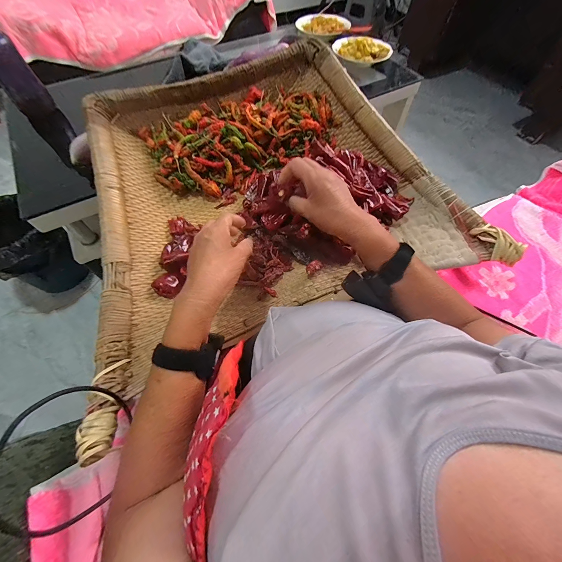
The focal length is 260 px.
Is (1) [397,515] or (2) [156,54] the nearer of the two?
(1) [397,515]

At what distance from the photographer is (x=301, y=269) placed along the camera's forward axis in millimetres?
456

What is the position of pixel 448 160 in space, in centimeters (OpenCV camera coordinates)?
(88.2, -63.4, 135.4)

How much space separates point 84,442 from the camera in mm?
268

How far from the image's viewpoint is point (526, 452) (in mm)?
149

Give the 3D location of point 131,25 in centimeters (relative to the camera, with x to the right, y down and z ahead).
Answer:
(-66.9, -114.7, 115.5)

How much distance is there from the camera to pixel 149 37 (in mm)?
1149

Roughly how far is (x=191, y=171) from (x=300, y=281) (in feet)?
1.128

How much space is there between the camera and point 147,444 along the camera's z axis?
245mm

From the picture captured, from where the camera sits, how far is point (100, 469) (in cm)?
33.1

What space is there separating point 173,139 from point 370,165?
1.432 feet

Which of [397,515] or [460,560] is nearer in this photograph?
[460,560]

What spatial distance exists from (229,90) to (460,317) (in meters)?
0.657

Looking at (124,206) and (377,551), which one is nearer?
(377,551)

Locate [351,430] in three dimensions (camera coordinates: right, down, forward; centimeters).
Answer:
(5.0, 10.6, 18.3)

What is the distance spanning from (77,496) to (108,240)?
35.0 centimetres

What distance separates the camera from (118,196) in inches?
19.24

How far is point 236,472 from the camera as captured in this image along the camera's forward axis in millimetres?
184

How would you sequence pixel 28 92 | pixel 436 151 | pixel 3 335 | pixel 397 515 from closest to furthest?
pixel 397 515 → pixel 28 92 → pixel 3 335 → pixel 436 151

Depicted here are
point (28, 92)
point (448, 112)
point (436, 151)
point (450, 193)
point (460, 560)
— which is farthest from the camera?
point (448, 112)

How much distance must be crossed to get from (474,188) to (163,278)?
5.165 feet

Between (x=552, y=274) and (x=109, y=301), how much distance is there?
80.8cm

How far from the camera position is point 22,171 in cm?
62.0
